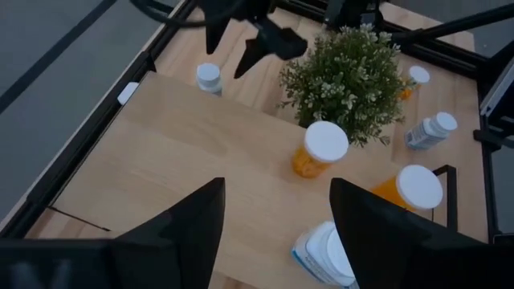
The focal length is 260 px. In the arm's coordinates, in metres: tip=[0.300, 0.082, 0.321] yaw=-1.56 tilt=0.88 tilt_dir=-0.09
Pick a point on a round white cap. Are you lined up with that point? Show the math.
Round white cap: at (325, 136)
Spot straight below the gripper: (247, 254)
Error right in the image ≈ 0.072 m
Error up in the image ≈ 0.104 m
Image right, in the arm's axes = (cos(yaw), sin(yaw)) = (cos(-1.56), sin(-1.56)) = (0.011, -1.000)
Image up, in the arm's axes = (-sin(yaw), cos(yaw)) = (1.000, 0.011)
Move = error right * image right + error up * image up = 0.072 * (0.011, -1.000) + 0.104 * (1.000, 0.011) = (0.105, -0.071) m
New position = tip + move = (0.300, 0.082) + (0.105, -0.071) = (0.405, 0.011) m
Distance to move = sqrt(0.105^2 + (-0.071)^2) = 0.127 m
Lined up (within 0.02 m)? 0.127 >= 0.02, so no
